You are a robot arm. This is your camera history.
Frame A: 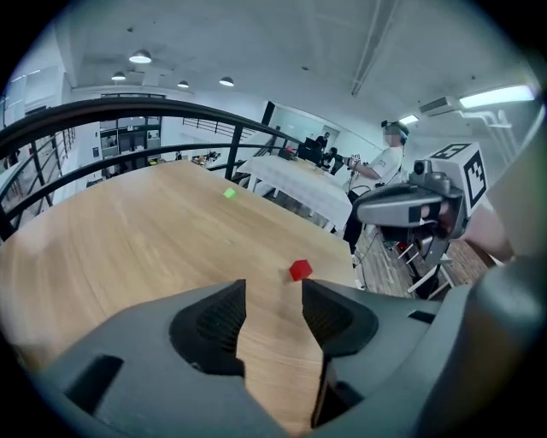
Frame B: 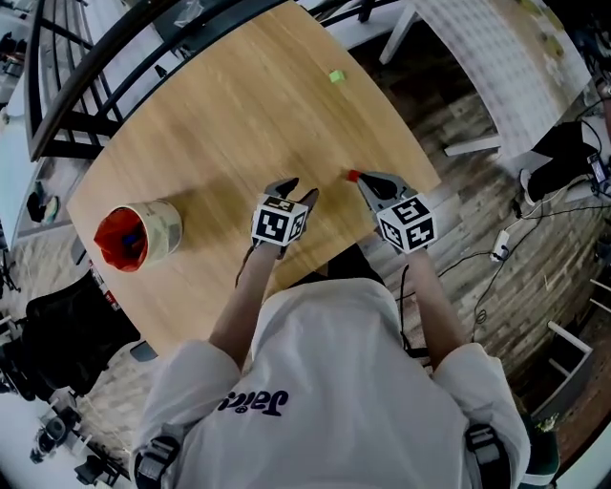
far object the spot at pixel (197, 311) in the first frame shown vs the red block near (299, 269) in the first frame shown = red block near (299, 269) in the first frame shown
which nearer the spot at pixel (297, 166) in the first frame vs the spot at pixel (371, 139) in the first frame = spot at pixel (297, 166) in the first frame
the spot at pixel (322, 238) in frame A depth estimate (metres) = 0.39
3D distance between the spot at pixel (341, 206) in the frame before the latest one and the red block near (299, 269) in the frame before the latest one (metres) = 0.76
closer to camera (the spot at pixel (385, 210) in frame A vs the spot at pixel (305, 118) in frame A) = spot at pixel (385, 210) in frame A
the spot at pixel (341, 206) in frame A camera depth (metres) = 0.84
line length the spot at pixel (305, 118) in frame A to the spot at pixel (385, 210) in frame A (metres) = 6.07
